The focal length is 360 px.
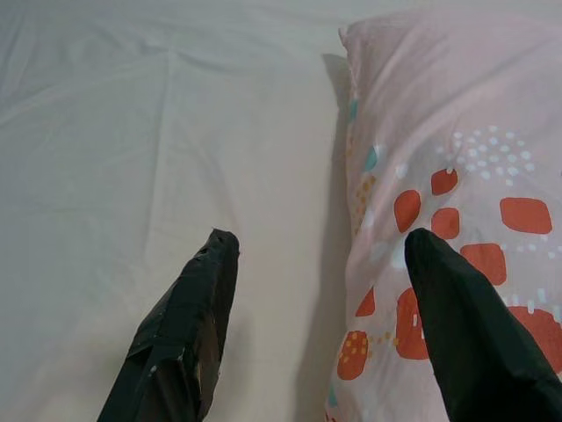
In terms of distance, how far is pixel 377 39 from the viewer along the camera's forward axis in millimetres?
408

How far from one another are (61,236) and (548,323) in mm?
456

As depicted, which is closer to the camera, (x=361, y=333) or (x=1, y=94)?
(x=361, y=333)

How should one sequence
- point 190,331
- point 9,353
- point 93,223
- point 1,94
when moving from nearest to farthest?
point 190,331 < point 9,353 < point 93,223 < point 1,94

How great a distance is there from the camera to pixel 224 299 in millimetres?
85

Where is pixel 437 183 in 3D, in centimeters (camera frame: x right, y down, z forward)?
(11.5, -1.9, 26.5)

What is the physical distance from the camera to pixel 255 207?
41.5cm

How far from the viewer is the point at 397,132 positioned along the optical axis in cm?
31.3

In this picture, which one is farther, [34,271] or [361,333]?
[34,271]

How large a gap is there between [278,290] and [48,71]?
0.539 meters

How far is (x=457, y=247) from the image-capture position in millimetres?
230

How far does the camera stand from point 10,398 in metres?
0.317

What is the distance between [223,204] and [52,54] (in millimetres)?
454

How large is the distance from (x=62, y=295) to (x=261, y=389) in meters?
0.228

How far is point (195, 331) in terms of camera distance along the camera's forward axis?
67mm

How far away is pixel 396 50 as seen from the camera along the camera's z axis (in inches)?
14.64

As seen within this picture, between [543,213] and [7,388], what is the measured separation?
0.457 meters

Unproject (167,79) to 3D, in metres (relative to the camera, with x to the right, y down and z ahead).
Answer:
(-0.181, -0.202, 0.553)

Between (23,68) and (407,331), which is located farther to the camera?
(23,68)

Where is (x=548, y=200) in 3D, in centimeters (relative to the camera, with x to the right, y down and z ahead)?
(17.4, -0.5, 23.1)

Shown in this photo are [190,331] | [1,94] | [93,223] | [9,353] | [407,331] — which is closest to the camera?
[190,331]

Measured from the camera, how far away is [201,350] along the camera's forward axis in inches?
2.68

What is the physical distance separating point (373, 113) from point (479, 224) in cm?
16.7
